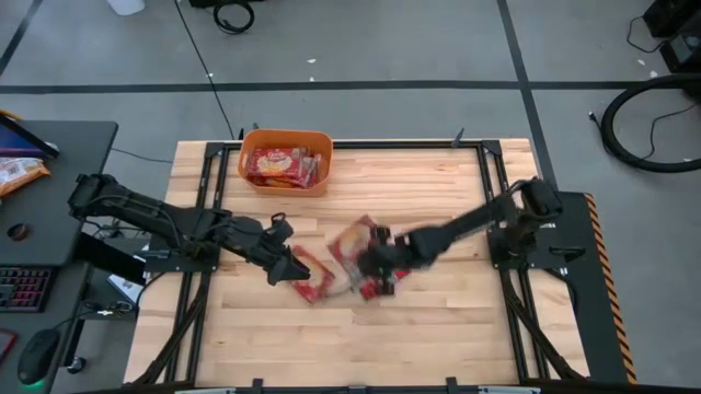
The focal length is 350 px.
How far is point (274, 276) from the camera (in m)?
0.690
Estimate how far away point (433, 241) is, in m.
0.736
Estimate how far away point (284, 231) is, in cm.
75.0
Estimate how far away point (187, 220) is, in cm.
70.8
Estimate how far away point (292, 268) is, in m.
0.759
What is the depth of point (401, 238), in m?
0.790
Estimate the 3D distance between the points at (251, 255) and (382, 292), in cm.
33.3
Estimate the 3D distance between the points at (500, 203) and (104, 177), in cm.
79.3
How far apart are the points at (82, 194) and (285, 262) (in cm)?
43.7
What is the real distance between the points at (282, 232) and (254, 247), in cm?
6.5
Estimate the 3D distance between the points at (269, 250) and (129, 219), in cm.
33.3
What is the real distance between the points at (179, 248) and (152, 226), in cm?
8.9
